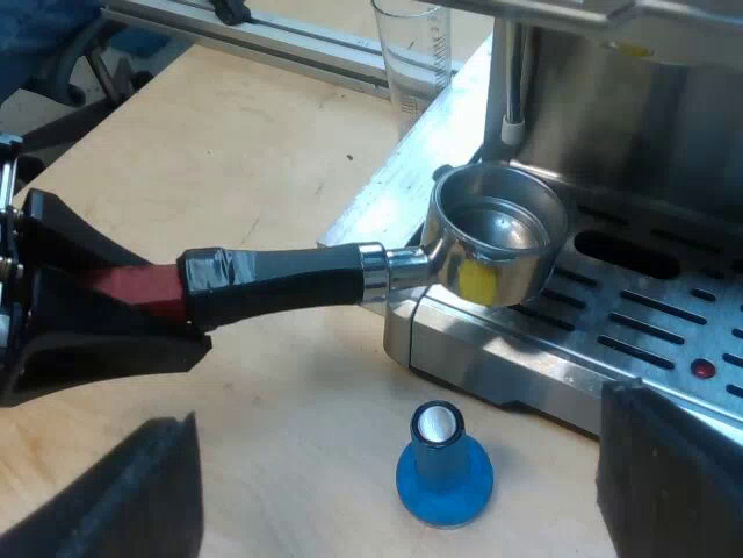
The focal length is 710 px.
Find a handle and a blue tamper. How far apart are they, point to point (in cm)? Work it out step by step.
Handle: pixel (279, 279), depth ≈ 28.1 cm
Blue tamper: pixel (444, 465), depth ≈ 33.0 cm
Gap in the image plane ≈ 11.0 cm
Depth gap = 33.0 - 28.1 = 4.9 cm
Straight-line distance = √(gap in the image plane² + depth gap²) = √(11.0² + 4.9²) = 12.0 cm
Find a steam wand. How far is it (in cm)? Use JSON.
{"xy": [511, 81], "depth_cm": 38.2}
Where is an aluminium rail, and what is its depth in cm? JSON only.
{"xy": [279, 47], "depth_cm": 60.7}
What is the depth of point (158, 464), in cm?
9.0
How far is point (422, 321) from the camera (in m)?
0.38
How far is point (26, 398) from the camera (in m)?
0.26
